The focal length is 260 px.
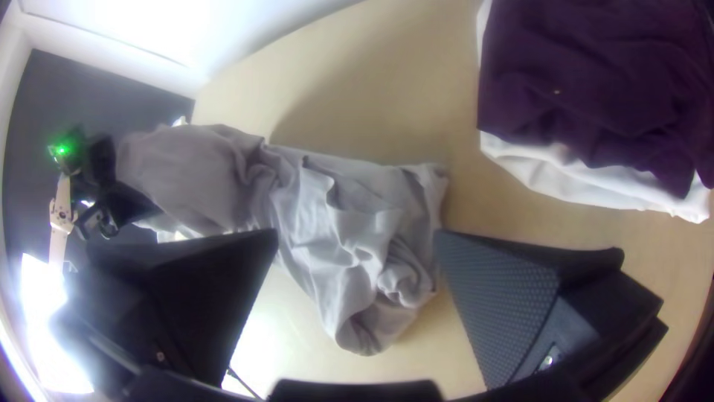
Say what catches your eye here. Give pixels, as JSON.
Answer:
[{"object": "t-shirt", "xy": [349, 215]}]

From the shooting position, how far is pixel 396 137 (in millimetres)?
274

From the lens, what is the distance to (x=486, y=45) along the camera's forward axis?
0.184 m

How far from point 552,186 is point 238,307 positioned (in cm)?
22.8

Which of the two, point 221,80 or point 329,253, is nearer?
point 329,253

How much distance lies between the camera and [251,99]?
0.481 m

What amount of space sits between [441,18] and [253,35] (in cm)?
75.0

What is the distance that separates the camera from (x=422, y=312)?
0.730 ft

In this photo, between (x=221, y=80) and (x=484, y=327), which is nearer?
(x=484, y=327)

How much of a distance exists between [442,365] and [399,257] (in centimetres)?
15.0

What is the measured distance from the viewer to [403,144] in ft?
0.880

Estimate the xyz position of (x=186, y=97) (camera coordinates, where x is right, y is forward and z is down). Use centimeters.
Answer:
(-121.7, 146.3, -52.2)

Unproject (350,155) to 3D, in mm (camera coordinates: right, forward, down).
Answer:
(-9, 307, -19)

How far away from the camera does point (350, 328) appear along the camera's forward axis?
19.3 centimetres

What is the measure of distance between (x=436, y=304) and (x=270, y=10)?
2.672ft

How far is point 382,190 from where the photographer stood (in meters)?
0.201

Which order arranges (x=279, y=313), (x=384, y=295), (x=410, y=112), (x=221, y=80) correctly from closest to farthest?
(x=384, y=295), (x=410, y=112), (x=279, y=313), (x=221, y=80)

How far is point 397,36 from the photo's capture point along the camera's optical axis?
29.7 centimetres
